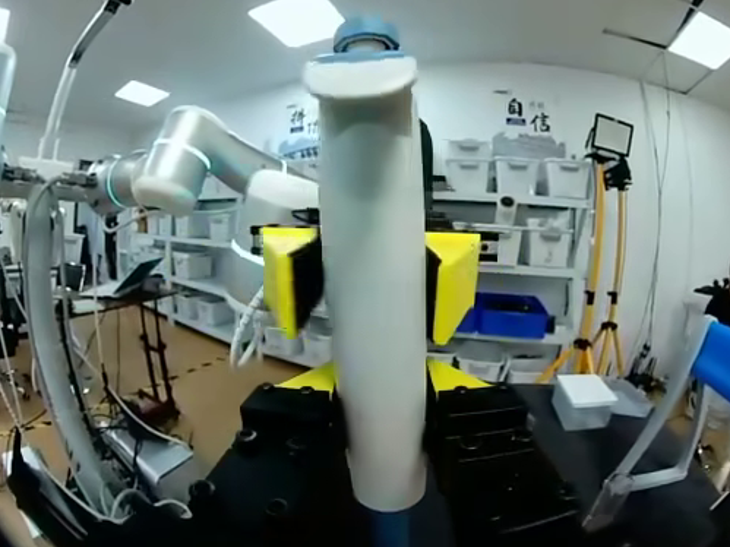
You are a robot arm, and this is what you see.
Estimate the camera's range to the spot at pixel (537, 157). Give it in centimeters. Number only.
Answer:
194.7
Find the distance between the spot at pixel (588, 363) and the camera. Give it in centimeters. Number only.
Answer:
136.7
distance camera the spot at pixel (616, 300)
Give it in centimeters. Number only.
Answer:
147.5
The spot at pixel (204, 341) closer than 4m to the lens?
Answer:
Yes.
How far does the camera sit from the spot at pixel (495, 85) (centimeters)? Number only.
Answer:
200.8
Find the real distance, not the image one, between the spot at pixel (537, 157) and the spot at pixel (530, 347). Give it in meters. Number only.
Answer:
1.425
